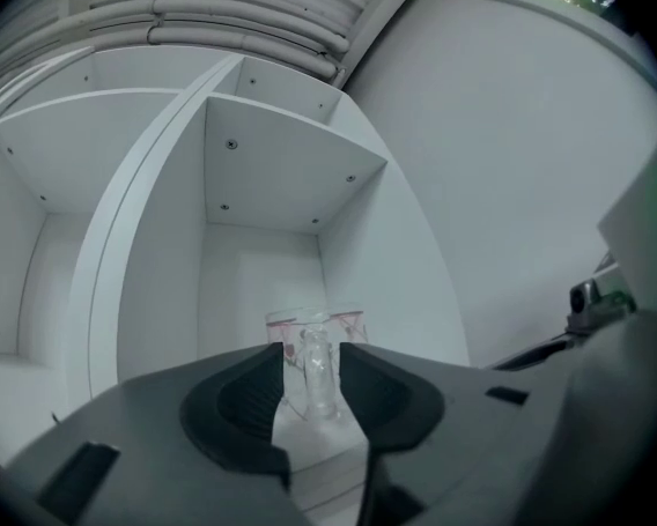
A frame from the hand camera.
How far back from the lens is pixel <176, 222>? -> 11.9 centimetres
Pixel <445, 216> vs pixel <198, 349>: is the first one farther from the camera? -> yes
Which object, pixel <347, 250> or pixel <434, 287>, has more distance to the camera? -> pixel <347, 250>
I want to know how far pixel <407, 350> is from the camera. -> 21.3 centimetres
